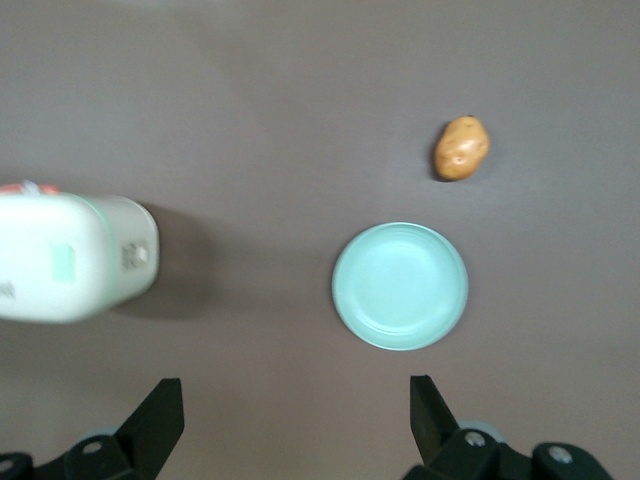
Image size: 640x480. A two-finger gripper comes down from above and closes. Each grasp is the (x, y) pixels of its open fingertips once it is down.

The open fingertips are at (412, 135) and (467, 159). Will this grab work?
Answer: No

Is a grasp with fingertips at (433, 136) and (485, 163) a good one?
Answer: Yes

